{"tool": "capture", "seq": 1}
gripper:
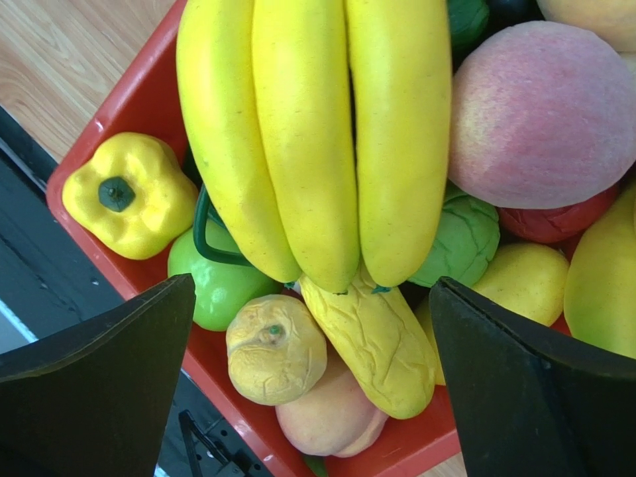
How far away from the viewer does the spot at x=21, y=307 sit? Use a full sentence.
The spot at x=21, y=307 is at a depth of 40.8 centimeters.
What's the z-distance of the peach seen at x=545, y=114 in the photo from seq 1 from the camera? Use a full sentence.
The peach seen at x=545, y=114 in the photo from seq 1 has a depth from the camera of 14.9 centimeters.
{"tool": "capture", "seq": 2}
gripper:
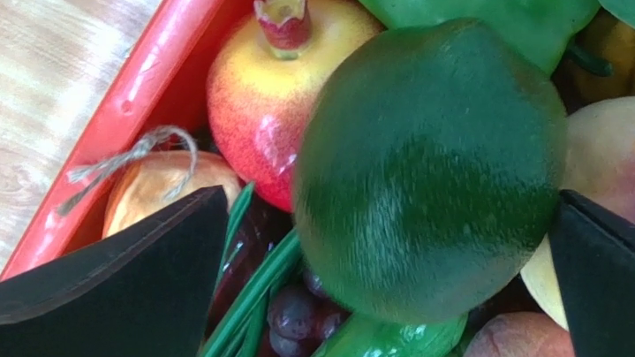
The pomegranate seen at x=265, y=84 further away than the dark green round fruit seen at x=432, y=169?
Yep
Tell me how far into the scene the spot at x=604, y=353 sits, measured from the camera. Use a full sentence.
The spot at x=604, y=353 lies at roughly 10.5 centimeters from the camera.
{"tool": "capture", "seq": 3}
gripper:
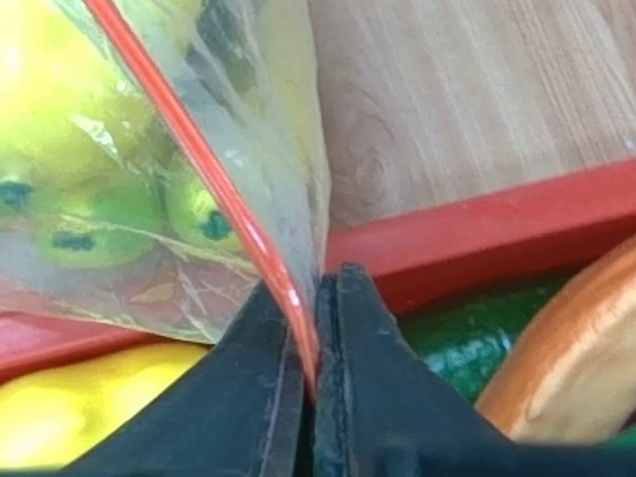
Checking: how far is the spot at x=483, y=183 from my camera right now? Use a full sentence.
From the viewpoint of this photo, the spot at x=483, y=183 is 34.1 centimeters away.
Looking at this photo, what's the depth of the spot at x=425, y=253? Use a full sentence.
The photo places the spot at x=425, y=253 at a depth of 25.9 centimeters.
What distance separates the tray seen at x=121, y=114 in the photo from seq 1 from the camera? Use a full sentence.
The camera sees the tray seen at x=121, y=114 in the photo from seq 1 at a depth of 25.7 centimeters.
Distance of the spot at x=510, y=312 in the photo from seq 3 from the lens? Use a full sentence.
The depth of the spot at x=510, y=312 in the photo from seq 3 is 29.0 centimeters.
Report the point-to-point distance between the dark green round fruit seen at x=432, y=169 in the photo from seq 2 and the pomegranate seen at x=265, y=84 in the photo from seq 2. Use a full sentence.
The pomegranate seen at x=265, y=84 in the photo from seq 2 lies at a distance from the dark green round fruit seen at x=432, y=169 in the photo from seq 2 of about 7.6 centimeters.
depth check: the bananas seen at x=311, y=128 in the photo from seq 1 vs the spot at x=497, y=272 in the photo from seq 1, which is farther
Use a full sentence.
When the bananas seen at x=311, y=128 in the photo from seq 1 and the spot at x=497, y=272 in the photo from seq 1 are compared by camera distance, the farther is the spot at x=497, y=272 in the photo from seq 1.
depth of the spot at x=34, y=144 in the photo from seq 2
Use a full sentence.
The camera sees the spot at x=34, y=144 in the photo from seq 2 at a depth of 27.9 centimeters.
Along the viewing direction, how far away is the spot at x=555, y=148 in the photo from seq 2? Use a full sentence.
The distance from the camera to the spot at x=555, y=148 in the photo from seq 2 is 12.0 centimeters.
